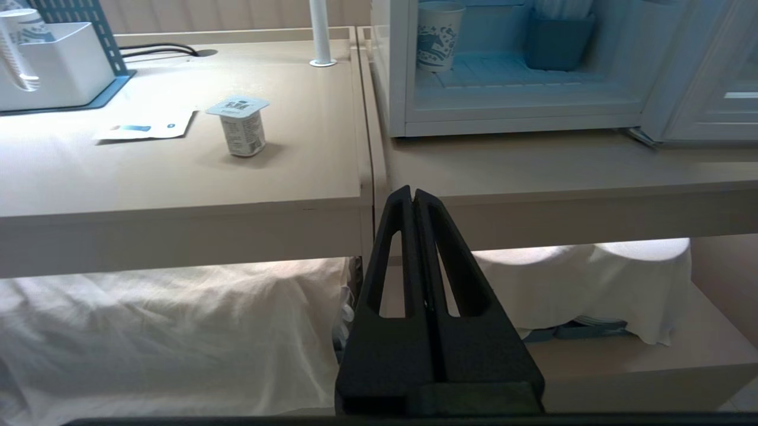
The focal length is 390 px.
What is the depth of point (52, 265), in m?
0.482
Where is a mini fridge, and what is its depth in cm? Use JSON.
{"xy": [397, 70], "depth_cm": 47.1}
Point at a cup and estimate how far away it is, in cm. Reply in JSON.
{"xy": [240, 125], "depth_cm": 48.6}
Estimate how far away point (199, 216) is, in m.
0.446
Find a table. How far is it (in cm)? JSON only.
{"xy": [177, 178], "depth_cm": 48.2}
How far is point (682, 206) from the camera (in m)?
0.495
